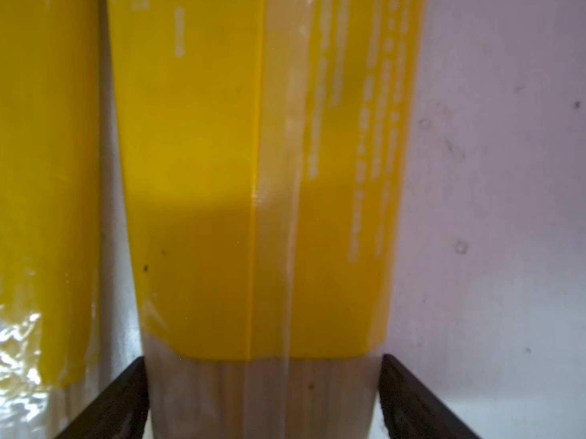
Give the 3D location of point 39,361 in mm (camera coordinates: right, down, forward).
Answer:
(-76, 40, 71)

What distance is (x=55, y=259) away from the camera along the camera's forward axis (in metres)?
0.07

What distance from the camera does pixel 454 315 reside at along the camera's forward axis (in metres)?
0.10

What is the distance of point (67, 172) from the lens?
6.7 cm

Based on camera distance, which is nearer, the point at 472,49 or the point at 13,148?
the point at 13,148

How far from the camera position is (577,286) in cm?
10.7

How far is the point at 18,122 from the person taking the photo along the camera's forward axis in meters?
0.06

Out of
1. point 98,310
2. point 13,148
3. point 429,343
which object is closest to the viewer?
point 13,148

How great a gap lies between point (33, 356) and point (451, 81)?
15.0 centimetres

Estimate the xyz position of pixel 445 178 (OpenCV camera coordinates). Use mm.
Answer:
(50, -13, 97)

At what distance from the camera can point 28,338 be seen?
69mm

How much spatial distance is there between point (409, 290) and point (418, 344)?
0.02 m

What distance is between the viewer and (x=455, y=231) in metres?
0.10

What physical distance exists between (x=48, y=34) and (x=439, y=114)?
11.4 centimetres

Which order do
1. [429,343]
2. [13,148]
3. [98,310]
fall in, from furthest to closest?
[429,343], [98,310], [13,148]

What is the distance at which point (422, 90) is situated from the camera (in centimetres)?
9.1

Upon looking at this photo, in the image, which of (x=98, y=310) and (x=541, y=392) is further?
(x=541, y=392)

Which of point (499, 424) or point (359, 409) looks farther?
point (499, 424)

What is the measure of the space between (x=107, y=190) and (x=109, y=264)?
2.4 centimetres

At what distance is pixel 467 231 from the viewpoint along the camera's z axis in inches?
3.95

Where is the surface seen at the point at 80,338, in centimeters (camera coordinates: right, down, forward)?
(-6.8, 3.5, 7.7)

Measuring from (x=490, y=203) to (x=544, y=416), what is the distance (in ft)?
0.27

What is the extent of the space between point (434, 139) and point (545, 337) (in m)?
0.08
